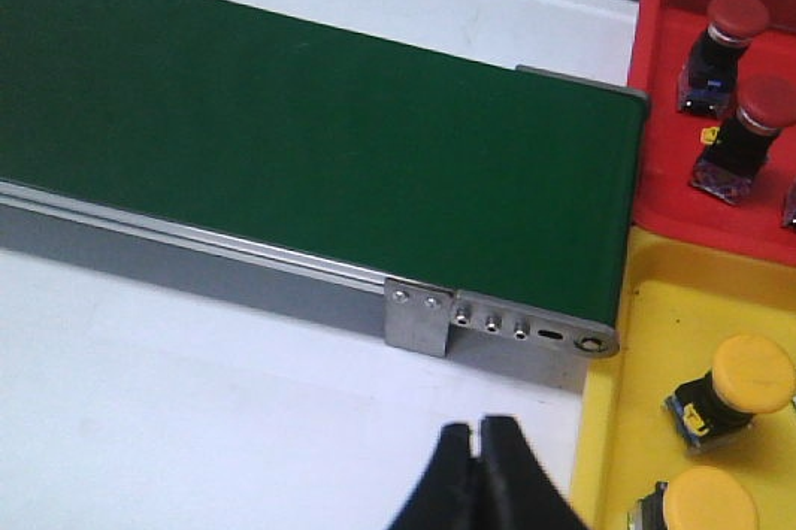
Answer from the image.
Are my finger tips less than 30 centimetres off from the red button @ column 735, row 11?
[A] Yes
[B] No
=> [B] No
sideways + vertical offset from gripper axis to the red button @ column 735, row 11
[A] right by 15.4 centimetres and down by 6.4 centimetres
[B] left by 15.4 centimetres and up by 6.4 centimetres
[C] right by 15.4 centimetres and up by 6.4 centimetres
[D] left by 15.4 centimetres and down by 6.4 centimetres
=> [C] right by 15.4 centimetres and up by 6.4 centimetres
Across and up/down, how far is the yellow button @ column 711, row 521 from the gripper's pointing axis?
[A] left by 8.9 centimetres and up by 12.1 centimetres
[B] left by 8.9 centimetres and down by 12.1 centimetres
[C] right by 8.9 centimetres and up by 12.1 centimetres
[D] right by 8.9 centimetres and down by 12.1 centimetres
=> [D] right by 8.9 centimetres and down by 12.1 centimetres
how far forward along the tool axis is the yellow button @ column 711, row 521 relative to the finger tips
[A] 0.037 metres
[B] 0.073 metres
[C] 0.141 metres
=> [C] 0.141 metres
